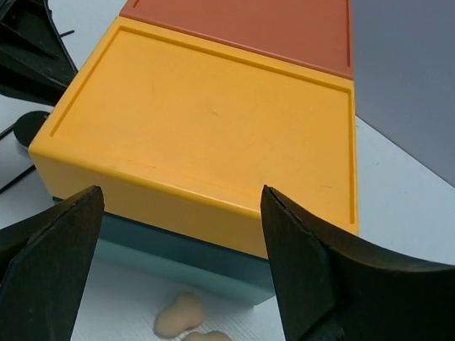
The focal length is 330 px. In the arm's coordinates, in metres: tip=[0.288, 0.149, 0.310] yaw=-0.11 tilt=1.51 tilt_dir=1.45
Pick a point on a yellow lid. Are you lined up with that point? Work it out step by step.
Yellow lid: pixel (194, 119)
Spot straight below the gripper: (151, 316)
Offset right in the picture ≈ 0.013 m
Offset up in the picture ≈ 0.099 m
Picture right, in the arm's axes = (cos(yaw), sin(yaw)) = (cos(-0.11), sin(-0.11)) = (0.994, -0.110)
Picture up, in the arm's axes = (-sin(yaw), cos(yaw)) = (0.110, 0.994)
Move = offset right * picture right + offset up * picture up = 0.013 * (0.994, -0.110) + 0.099 * (0.110, 0.994) = (0.024, 0.097) m
Goal = tip + move = (0.288, 0.149) + (0.024, 0.097) = (0.312, 0.246) m
Length of the move = sqrt(0.024^2 + 0.097^2) = 0.100 m
Lined up (within 0.02 m)? 0.100 >= 0.02, so no
